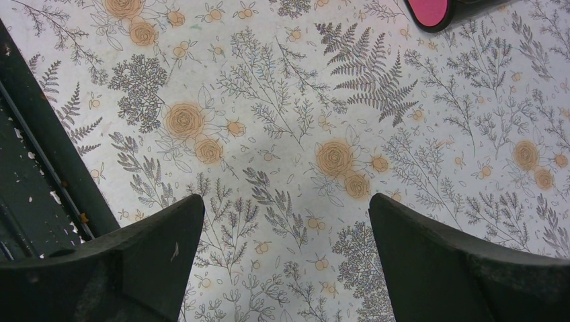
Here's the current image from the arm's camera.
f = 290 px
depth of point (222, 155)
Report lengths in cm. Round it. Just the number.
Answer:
32
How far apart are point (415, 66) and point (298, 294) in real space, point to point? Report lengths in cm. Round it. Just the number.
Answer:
31
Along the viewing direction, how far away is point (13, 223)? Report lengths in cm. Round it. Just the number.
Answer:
28
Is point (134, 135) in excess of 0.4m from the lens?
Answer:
no
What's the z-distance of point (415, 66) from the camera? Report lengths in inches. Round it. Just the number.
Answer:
14
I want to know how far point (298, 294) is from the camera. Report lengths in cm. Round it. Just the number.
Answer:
32
